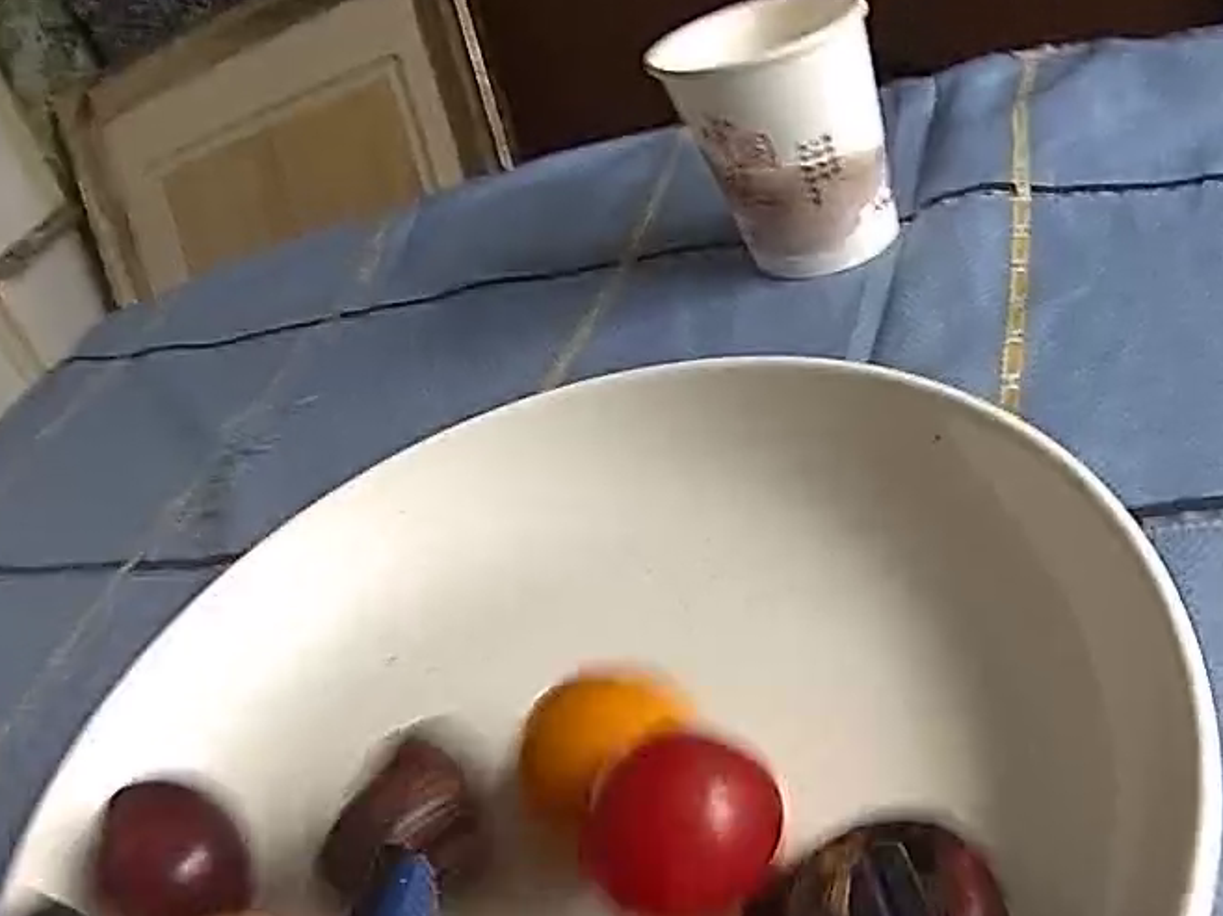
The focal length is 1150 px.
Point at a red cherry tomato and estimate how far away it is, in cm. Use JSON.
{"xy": [684, 831], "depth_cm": 17.2}
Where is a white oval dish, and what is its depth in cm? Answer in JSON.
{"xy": [891, 588], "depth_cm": 24.6}
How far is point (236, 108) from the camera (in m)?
1.273
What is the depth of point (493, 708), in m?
0.270
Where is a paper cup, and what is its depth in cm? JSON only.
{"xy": [766, 86], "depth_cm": 32.5}
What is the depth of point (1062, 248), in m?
0.337
